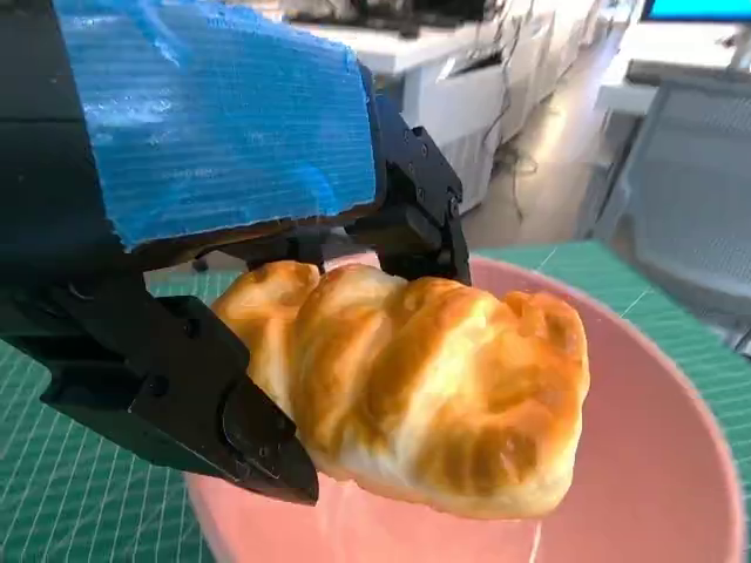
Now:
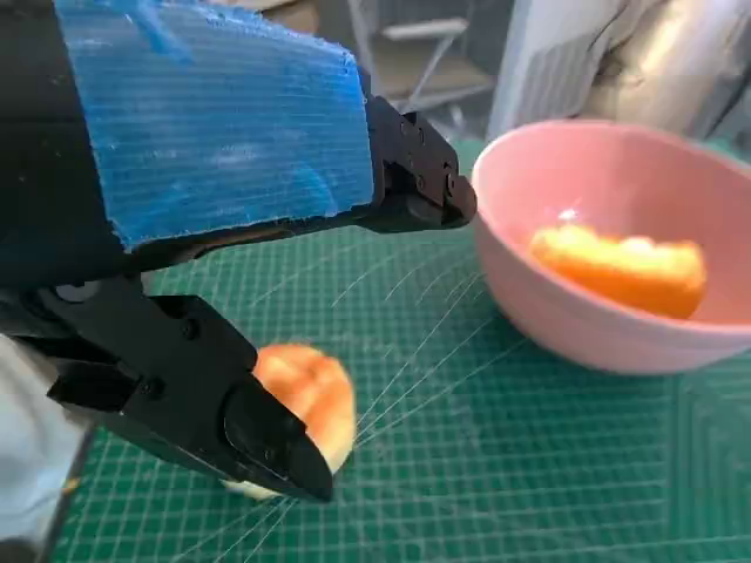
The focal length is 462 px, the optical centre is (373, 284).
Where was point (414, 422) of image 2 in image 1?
out of view
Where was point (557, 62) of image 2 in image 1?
[454, 156]
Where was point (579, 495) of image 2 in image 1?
out of view
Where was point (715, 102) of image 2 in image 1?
[596, 189]
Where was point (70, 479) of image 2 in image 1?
out of view
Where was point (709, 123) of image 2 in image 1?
[595, 208]
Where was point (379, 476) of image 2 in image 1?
out of view
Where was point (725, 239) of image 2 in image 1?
[593, 397]
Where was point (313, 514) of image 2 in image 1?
out of view
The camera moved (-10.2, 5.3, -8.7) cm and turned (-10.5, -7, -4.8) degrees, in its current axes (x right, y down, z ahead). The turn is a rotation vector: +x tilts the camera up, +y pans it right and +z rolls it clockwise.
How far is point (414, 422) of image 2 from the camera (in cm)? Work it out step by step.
Match in image 1: out of view, so can't triangulate
Depth by eye ≈ 26.9 cm
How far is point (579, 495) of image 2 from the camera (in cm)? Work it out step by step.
Match in image 1: out of view, so can't triangulate
Depth by eye ≈ 24.2 cm
